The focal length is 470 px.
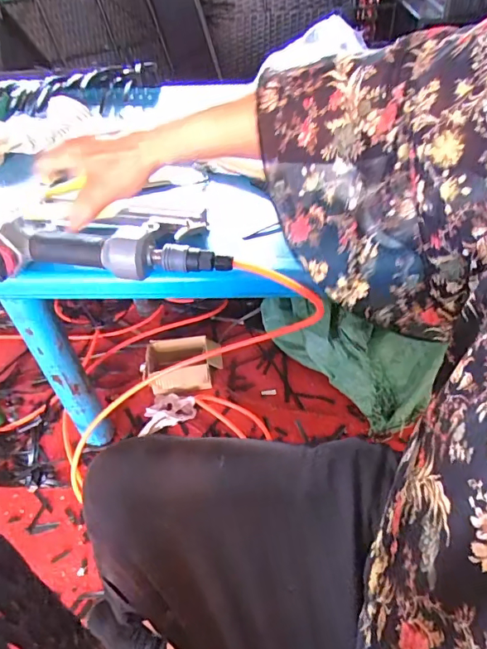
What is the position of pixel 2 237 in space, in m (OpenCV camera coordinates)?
(-0.254, -0.091, 0.489)

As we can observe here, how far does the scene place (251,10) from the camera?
75.43 inches

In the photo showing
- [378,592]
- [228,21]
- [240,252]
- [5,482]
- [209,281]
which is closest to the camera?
[378,592]

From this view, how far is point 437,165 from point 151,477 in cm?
31.3

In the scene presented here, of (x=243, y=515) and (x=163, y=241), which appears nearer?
(x=243, y=515)

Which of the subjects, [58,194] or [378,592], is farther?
[58,194]

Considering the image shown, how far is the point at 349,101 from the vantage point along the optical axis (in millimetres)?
328

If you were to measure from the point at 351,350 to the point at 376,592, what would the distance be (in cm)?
69.3

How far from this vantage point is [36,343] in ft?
2.32

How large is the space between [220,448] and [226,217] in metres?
0.37

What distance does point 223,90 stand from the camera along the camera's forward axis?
0.97 metres

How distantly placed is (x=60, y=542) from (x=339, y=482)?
62.0 cm

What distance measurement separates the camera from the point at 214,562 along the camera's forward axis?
354 millimetres

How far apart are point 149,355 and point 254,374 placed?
240mm

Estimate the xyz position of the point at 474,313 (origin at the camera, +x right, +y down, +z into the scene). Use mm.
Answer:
(131, -6, 265)

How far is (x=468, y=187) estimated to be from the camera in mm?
278

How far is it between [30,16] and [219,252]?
169.1cm

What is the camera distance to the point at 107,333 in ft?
3.90

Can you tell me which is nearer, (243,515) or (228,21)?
(243,515)

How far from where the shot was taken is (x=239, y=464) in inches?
15.73

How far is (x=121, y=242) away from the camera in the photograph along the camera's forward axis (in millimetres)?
481

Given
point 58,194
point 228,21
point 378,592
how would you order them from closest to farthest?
point 378,592
point 58,194
point 228,21

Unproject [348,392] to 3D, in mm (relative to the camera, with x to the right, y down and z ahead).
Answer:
(217, 142, 965)
